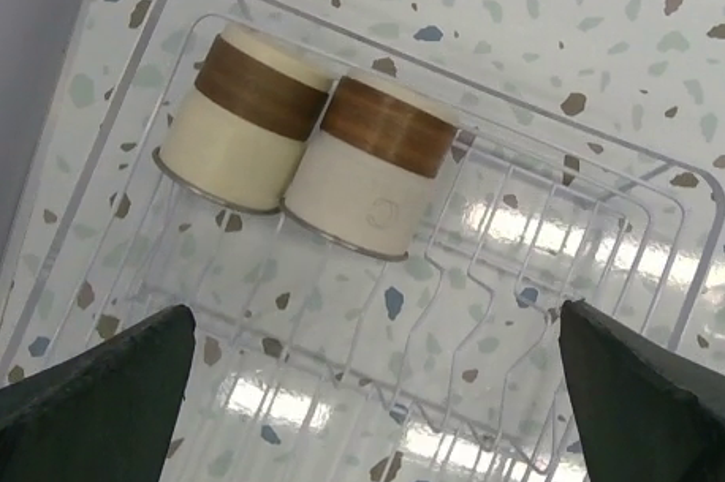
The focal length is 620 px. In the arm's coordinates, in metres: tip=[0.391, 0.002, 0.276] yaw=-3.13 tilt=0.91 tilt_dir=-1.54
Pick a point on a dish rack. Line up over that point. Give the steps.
Dish rack: at (375, 430)
Going straight down, the gripper lands at: (403, 275)
Offset right in the image ≈ -0.018 m
Offset up in the image ≈ -0.102 m
Image right, in the arm's axes = (cos(yaw), sin(yaw)) = (cos(-3.13), sin(-3.13)) = (-1.000, -0.012)
Image up, in the arm's axes = (-sin(yaw), cos(yaw)) = (0.012, -1.000)
Move = offset right · image right + offset up · image up = -0.018 · (-1.000, -0.012) + (-0.102) · (0.012, -1.000) = (0.017, 0.102) m
Goal = tip + move = (0.391, 0.002) + (0.017, 0.102) = (0.408, 0.104) m
Distance to move = √(0.017² + 0.102²) = 0.103 m
Already lined up (within 0.02 m)? 0.103 ≥ 0.02, so no
